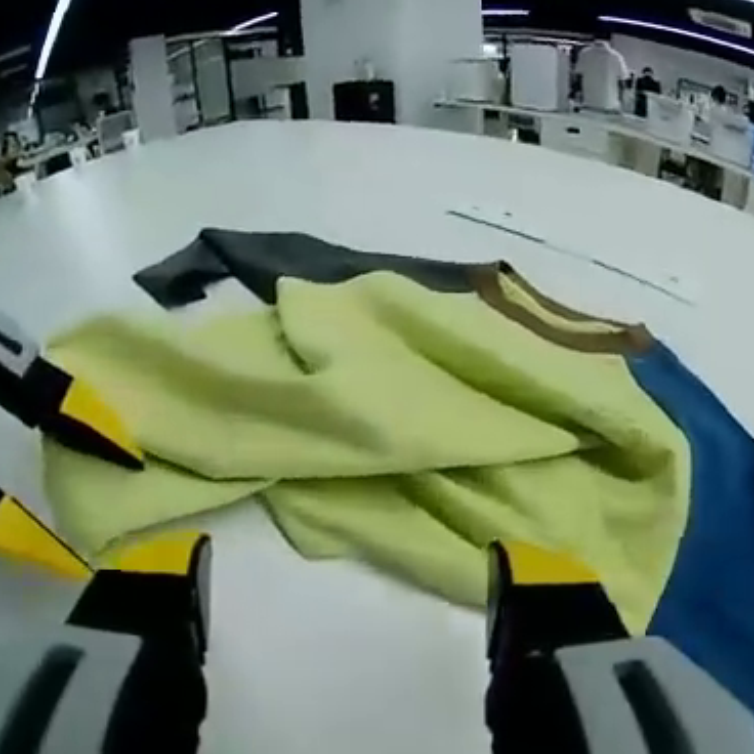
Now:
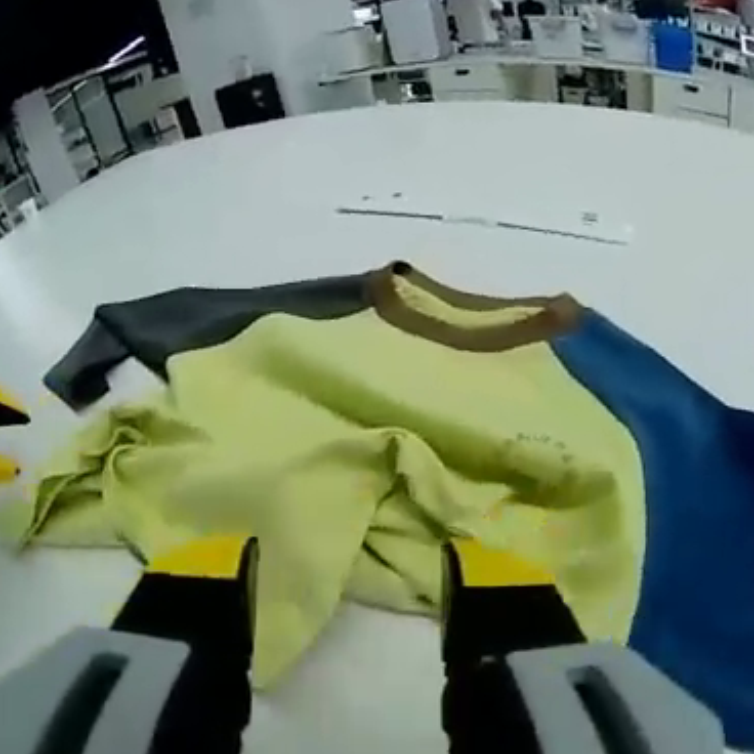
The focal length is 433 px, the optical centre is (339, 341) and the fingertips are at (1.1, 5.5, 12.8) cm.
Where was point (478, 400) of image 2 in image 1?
[561, 380]
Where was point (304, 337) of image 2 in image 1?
[409, 297]
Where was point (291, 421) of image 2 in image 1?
[390, 357]
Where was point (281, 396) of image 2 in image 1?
[383, 336]
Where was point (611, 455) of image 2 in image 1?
[670, 443]
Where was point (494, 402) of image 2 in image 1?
[575, 385]
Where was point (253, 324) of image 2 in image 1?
[362, 276]
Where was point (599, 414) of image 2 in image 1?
[661, 418]
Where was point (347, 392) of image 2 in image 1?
[444, 347]
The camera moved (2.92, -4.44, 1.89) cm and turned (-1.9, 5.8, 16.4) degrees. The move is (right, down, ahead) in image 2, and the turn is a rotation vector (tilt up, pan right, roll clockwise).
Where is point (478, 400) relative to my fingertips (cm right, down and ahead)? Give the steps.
Match in image 1: (561, 380)
Lens distortion: significant, but it mostly cancels in the depth
Corrected for the turn = (561, 380) rotated by (1.9, -5.8, -16.4) degrees = (509, 309)
Disparity in y = 309 - 400 = -91 px
Pixels from centre = 309 - 341 = -32 px
Depth = (focal length * move down - pixels from centre * move ahead) / disparity = (433 * (-4.44) - (-32) * 1.89) / (-91) = (-1922.52 - (-60.48)) / (-91) = -1862.04 / (-91) = 20.5 cm
Right of the camera: about 6.8 cm
Down from the camera: about 2.9 cm
Offset = (right, down, depth) - fingertips = (6.8, 2.9, 20.5) - (1.1, 5.5, 12.8) = (5.7, -2.6, 7.7) cm
Between the fingers? no
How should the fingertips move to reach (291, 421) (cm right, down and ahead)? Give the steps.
Match in image 1: (390, 357)
Lens distortion: small
Corrected for the turn = (390, 357) rotated by (1.9, -5.8, -16.4) degrees = (347, 334)
Disparity in y = 334 - 421 = -87 px
Pixels from centre = 334 - 341 = -7 px
Depth = (focal length * move down - pixels from centre * move ahead) / disparity = (433 * (-4.44) - (-7) * 1.89) / (-87) = (-1922.52 - (-13.23)) / (-87) = -1909.29 / (-87) = 21.9 cm
Right of the camera = (x - centre x) * depth / focal length = (291 - 339) * 21.9 / 433 = -2.4 cm
Down from the camera = (y - centre y) * depth / focal length = (421 - 341) * 21.9 / 433 = 4.0 cm
Offset = (right, down, depth) - fingertips = (-2.4, 4.0, 21.9) - (1.1, 5.5, 12.8) = (-3.5, -1.5, 9.1) cm
Between the fingers? no
